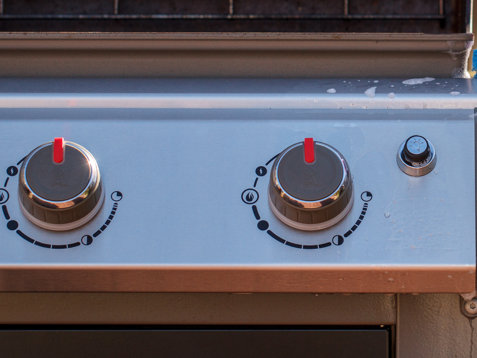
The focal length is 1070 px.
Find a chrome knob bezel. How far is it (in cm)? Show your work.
Pixel: (309, 204)
Edges: (267, 197), (354, 191)
Apparent size = √((354 − 267)² + (197 − 191)²) = 87 px
Actual size ≈ 5.7 cm
Distance from the camera = focal length × actual size ÷ apparent size = 1070 × 5.7 ÷ 87 = 70.1 cm
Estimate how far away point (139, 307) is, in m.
0.77
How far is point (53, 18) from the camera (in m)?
1.09
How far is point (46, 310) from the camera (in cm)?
77.3
